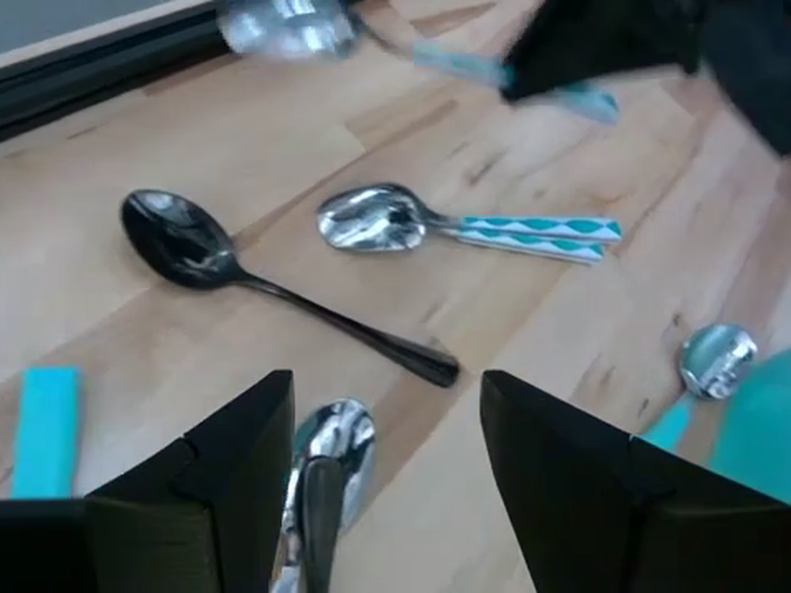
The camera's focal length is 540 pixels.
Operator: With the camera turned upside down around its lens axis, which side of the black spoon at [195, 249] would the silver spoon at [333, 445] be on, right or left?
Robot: left
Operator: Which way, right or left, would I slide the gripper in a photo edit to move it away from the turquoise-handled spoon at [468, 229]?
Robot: left
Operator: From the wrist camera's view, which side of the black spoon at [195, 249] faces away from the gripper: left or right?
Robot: left
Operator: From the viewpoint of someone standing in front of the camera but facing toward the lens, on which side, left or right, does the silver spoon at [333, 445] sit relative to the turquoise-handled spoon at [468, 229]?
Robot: right
